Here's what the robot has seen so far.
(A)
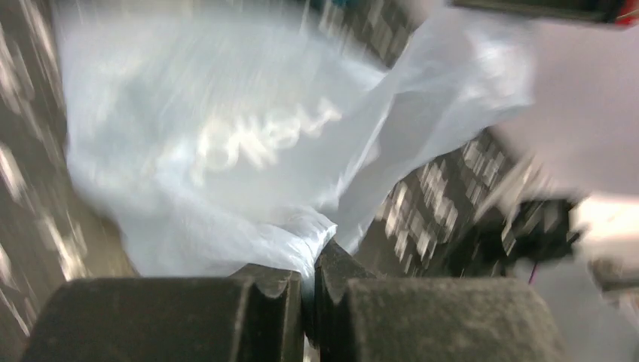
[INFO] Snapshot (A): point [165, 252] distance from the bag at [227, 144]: 14cm
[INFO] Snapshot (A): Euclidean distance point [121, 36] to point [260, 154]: 20cm
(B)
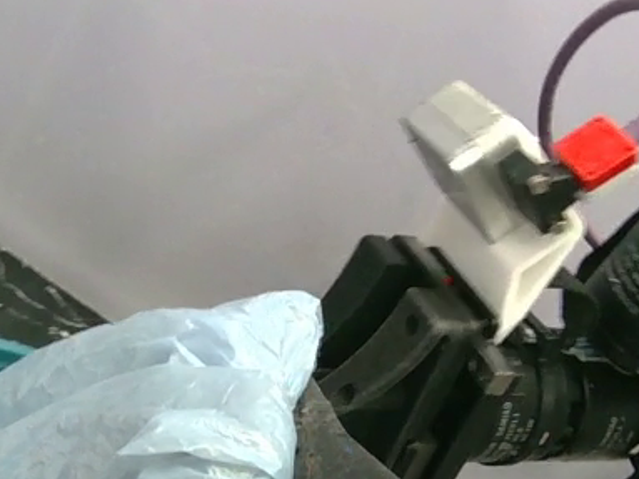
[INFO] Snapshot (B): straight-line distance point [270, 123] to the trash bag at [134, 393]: 57cm
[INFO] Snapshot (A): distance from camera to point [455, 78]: 21cm
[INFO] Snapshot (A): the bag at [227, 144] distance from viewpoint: 38cm
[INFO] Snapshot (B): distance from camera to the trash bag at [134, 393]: 10cm
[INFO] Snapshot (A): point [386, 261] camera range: 43cm
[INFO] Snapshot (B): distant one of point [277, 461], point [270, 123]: point [270, 123]
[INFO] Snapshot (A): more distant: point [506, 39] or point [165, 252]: point [165, 252]
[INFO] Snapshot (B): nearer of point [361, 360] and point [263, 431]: point [263, 431]
